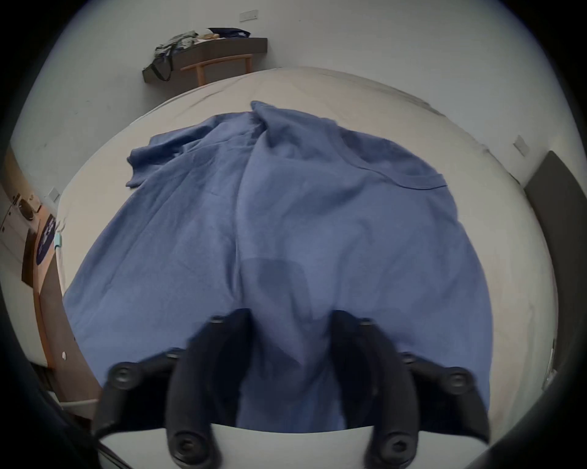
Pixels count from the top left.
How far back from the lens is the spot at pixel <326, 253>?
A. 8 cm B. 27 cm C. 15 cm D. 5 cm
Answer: C
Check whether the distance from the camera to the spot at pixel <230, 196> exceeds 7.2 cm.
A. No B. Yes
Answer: B
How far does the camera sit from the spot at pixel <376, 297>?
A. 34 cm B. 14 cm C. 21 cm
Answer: B
